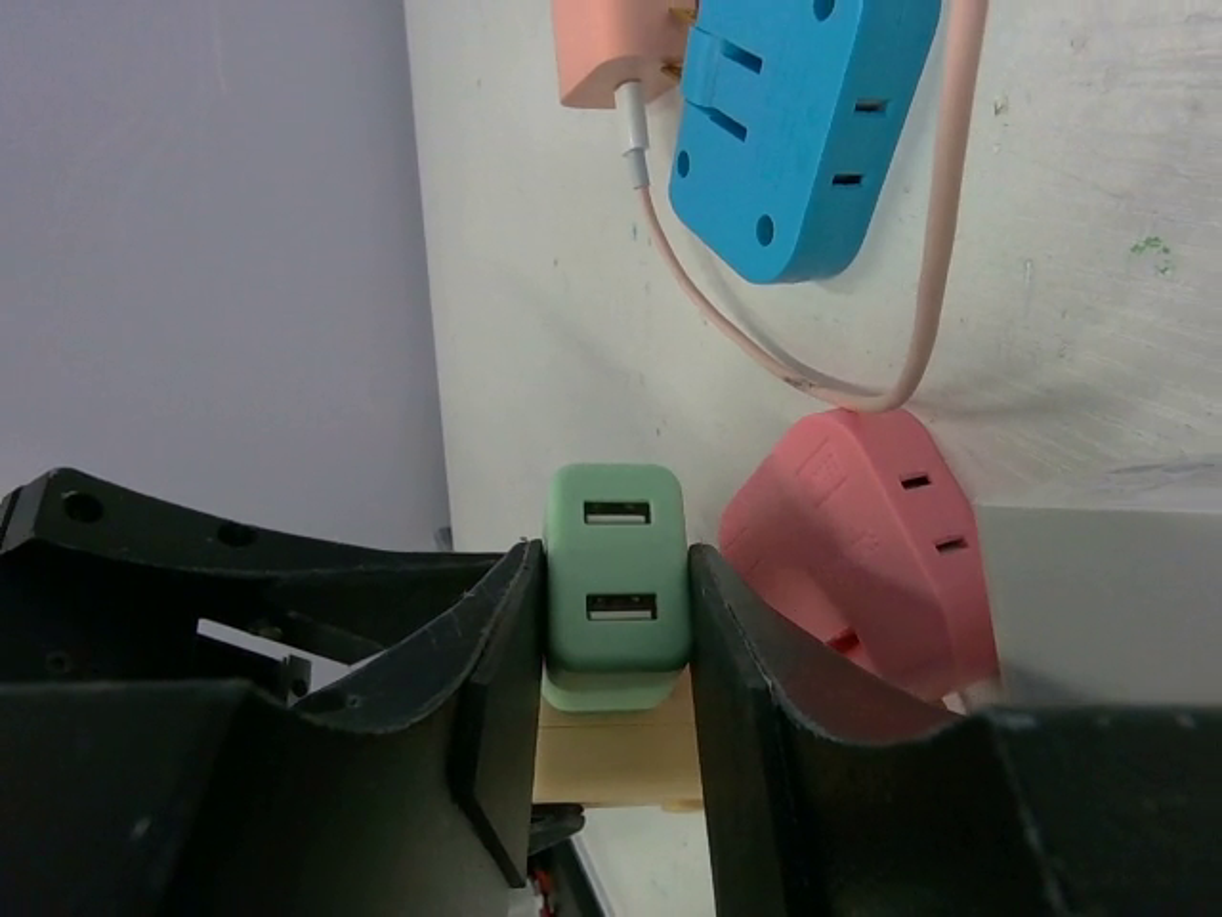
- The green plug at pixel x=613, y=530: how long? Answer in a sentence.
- The span of the green plug at pixel x=613, y=530 along its longest direction is 48 mm.
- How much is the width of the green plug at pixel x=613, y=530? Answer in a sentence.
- The green plug at pixel x=613, y=530 is approximately 24 mm in width.
